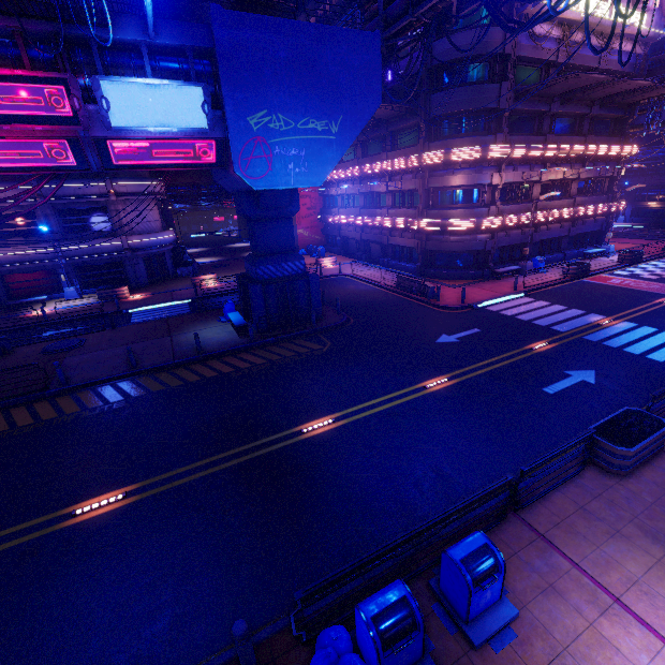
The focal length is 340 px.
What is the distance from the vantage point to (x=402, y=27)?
16.3m

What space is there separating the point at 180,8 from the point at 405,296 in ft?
98.3

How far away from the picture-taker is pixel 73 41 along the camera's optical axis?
464 inches

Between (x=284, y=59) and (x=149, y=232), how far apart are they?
2379 centimetres

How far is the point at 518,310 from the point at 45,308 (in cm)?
3454

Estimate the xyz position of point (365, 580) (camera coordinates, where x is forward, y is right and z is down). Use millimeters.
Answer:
(6651, 634, 4783)

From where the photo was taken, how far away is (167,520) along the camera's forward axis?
27.8 ft

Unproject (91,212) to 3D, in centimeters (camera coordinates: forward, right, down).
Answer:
(2950, -2056, -1022)

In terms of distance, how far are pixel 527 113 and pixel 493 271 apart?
11.5 metres

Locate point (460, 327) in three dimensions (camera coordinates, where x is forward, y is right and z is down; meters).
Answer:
(18.58, 6.98, -0.26)

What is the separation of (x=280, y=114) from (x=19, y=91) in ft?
28.0

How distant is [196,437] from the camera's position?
37.4 feet

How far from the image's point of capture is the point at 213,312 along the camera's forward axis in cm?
2344

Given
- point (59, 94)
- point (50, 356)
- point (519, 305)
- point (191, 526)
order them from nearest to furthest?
point (191, 526) → point (59, 94) → point (50, 356) → point (519, 305)

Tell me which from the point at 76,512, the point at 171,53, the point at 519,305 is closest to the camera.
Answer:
the point at 76,512

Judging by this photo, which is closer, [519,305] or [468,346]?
[468,346]

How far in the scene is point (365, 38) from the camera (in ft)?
48.7

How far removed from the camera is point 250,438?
11.1 m

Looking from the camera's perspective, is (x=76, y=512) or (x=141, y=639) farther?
(x=76, y=512)

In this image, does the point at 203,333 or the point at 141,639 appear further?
the point at 203,333

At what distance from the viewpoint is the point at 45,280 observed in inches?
1165

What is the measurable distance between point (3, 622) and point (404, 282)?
949 inches

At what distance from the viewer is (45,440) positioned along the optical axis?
11796 millimetres
